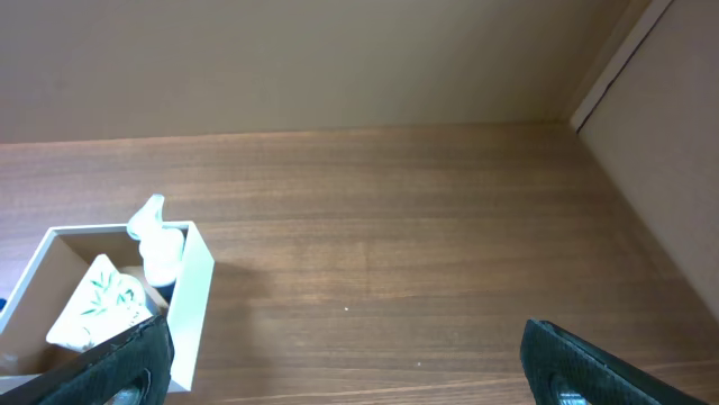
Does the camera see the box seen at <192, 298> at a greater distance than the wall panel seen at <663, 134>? nope
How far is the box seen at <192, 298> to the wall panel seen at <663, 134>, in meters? Somewhere around 0.766 m.
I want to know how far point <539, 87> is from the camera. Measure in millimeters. I'd say 730 mm.
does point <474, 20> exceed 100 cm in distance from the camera nope
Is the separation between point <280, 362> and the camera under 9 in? nope
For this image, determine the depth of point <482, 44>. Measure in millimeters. Looks like 644 mm.
